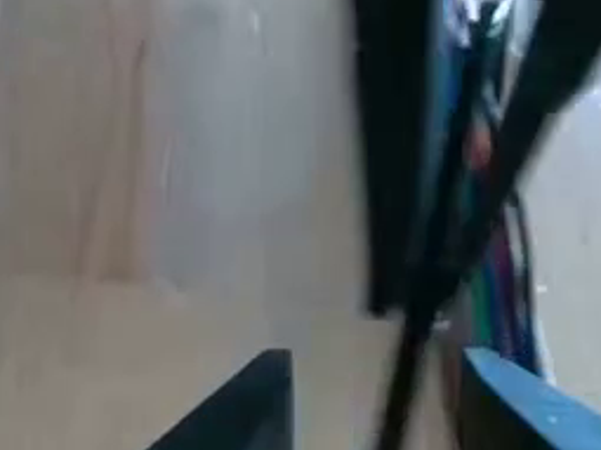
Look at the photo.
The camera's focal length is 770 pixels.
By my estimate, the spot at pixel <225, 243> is 5.7 inches from the camera.
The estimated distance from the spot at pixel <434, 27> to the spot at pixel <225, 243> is 2.6 inches.
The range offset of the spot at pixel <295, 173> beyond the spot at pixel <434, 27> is 2.5 inches.
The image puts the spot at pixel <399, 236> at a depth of 4.0 inches.
